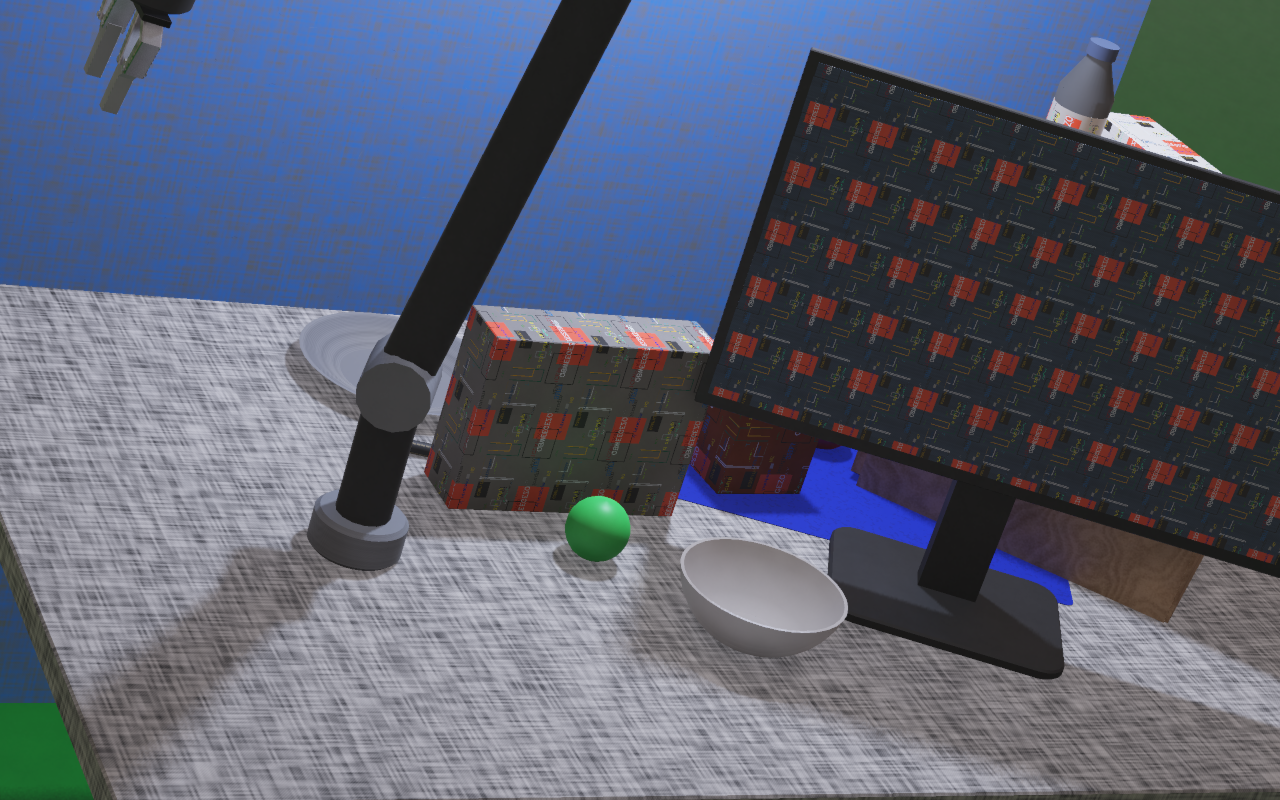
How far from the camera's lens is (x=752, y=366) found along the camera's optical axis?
2.464 meters

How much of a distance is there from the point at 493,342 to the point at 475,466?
0.119m

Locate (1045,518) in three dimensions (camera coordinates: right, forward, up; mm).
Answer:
(384, 2661, -112)

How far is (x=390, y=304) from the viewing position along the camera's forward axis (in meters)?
3.081

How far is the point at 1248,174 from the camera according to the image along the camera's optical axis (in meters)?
6.347

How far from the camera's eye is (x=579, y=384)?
7.978ft

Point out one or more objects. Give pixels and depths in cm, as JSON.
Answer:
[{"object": "monitor", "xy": [1007, 342], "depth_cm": 243.5}, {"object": "bowl", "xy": [760, 596], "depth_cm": 243.7}]

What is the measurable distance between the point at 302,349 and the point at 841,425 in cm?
50.7

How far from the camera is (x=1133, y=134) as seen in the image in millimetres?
2814

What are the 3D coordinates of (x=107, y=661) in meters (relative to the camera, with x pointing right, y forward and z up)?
(-0.394, 2.081, -0.194)

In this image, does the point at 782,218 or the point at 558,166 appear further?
the point at 558,166

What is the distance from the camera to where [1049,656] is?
2.499 m

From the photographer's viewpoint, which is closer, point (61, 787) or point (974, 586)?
point (974, 586)

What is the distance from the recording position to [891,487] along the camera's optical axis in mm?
2710

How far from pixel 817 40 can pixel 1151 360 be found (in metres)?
0.826

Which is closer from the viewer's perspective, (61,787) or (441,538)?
(441,538)

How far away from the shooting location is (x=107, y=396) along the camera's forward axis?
244.8 cm

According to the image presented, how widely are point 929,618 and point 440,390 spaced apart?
50.9cm
